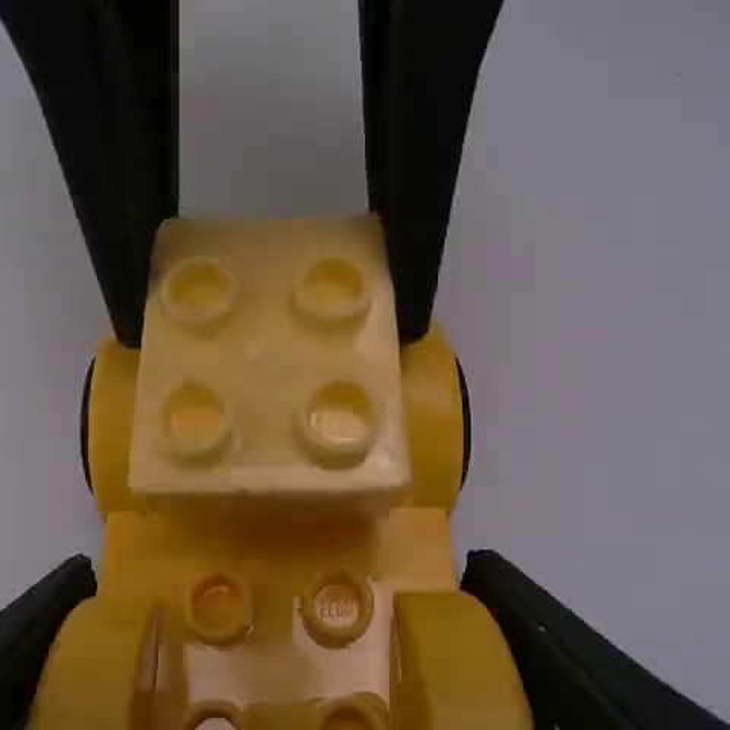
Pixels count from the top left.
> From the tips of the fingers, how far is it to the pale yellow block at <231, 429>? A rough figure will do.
approximately 0.04 m
